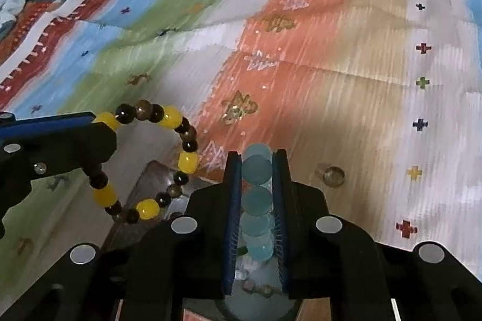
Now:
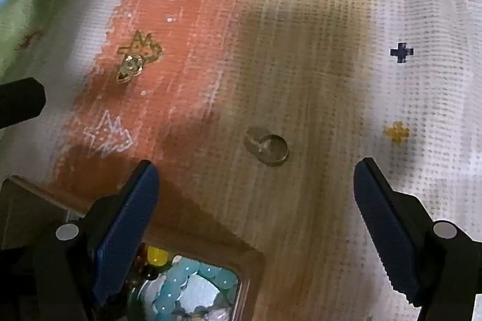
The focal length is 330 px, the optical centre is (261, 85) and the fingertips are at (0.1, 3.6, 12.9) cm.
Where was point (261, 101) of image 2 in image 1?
[327, 147]
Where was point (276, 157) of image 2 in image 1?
[335, 182]
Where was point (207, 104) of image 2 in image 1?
[291, 146]
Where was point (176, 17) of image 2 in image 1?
[269, 86]
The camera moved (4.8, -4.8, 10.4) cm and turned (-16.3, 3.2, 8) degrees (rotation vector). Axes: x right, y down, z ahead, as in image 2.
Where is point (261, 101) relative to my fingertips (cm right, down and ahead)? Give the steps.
In image 1: (327, 147)
Lens distortion: small
Without the rotation = (327, 147) rotated by (16.3, -3.2, -8) degrees = (309, 44)
Parallax in y = 44 - 101 = -57 px
Pixels from centre = 44 - 85 = -41 px
Depth = (focal length · move down - pixels from centre · move ahead) / parallax = (330 · (-4.8) - (-41) · 10.4) / (-57) = (-1584 - (-426.4)) / (-57) = -1157.6 / (-57) = 20.3 cm
Right of the camera = (x - centre x) · depth / focal length = (261 - 261) · 20.3 / 330 = 0.0 cm
Down from the camera = (y - centre y) · depth / focal length = (101 - 85) · 20.3 / 330 = 1.0 cm
From the fingertips = (right, down, depth) - fingertips = (0.0, 1.0, 20.3) - (0.1, 3.6, 12.9) = (-0.1, -2.6, 7.4) cm
Between the fingers? no
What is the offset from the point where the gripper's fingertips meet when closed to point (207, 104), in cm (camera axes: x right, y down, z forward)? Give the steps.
In image 1: (291, 146)
Lens distortion: small
Without the rotation = (291, 146) rotated by (16.3, -3.2, -8) degrees = (274, 48)
Parallax in x = 274 - 207 = 67 px
Pixels from centre = 274 - 261 = 13 px
Depth = (focal length · move right - pixels from centre · move ahead) / parallax = (330 · 4.8 - 13 · 10.4) / 67 = (1584 - 135.2) / 67 = 1448.8 / 67 = 21.6 cm
Right of the camera = (x - centre x) · depth / focal length = (207 - 261) · 21.6 / 330 = -3.5 cm
Down from the camera = (y - centre y) · depth / focal length = (104 - 85) · 21.6 / 330 = 1.2 cm
From the fingertips = (right, down, depth) - fingertips = (-3.5, 1.2, 21.6) - (0.1, 3.6, 12.9) = (-3.6, -2.4, 8.7) cm
Between the fingers? no
